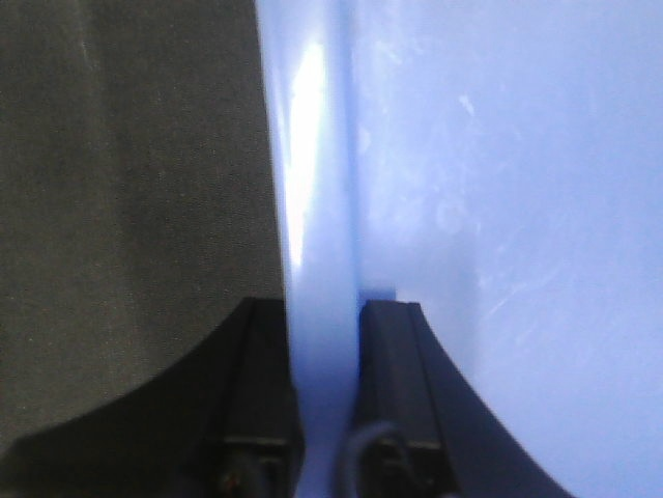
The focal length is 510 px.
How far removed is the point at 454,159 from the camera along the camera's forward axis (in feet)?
0.434

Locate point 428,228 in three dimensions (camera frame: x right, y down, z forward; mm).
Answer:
(30, 1, 140)

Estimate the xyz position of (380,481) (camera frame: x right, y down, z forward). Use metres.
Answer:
(0.009, 0.036, 0.073)

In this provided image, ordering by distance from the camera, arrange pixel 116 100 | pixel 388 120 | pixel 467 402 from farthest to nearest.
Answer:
1. pixel 116 100
2. pixel 388 120
3. pixel 467 402

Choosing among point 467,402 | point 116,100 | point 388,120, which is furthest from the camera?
point 116,100

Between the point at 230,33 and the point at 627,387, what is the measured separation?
0.802 feet

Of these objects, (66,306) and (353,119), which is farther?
(66,306)

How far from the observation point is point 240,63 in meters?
0.283

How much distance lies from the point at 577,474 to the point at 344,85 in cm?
13.8

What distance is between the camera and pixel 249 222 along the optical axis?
288 millimetres

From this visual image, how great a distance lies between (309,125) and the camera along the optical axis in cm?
9.1

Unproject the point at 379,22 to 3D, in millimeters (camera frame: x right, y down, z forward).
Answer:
(16, -53, 134)

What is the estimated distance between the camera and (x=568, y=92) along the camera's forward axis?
13.2cm

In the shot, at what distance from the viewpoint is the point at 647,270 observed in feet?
0.482

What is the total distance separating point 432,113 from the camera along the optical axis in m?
0.130

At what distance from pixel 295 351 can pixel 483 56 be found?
3.47 inches

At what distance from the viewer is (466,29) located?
0.132 metres

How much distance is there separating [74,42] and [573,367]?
28.9cm

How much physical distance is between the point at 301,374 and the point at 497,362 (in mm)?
87

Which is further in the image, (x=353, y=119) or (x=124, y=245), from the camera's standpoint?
(x=124, y=245)

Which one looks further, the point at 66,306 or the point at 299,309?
the point at 66,306

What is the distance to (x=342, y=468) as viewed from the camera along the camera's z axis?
9.1 cm

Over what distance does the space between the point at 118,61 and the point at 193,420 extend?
0.875 ft
